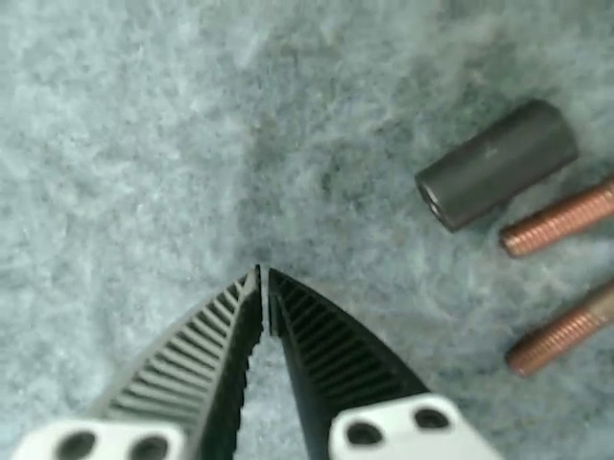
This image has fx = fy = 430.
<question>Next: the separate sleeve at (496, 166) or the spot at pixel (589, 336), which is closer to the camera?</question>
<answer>the separate sleeve at (496, 166)</answer>
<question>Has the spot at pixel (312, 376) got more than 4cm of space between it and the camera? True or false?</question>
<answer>true</answer>
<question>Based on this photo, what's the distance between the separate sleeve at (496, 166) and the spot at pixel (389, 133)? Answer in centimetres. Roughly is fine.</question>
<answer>~3cm</answer>
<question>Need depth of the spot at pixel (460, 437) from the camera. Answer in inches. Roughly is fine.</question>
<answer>~3in</answer>
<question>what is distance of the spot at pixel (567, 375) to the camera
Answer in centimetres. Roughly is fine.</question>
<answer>~14cm</answer>
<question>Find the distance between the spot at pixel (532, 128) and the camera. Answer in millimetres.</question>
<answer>~99mm</answer>
